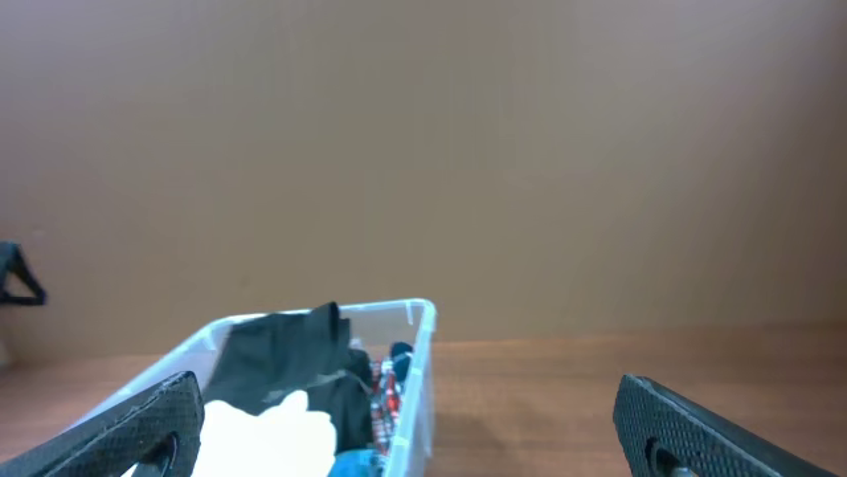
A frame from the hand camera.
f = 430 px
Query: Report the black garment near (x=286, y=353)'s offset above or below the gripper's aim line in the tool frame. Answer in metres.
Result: down: 0.223
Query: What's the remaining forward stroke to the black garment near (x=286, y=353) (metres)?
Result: 0.282
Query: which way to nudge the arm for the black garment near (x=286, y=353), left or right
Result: left
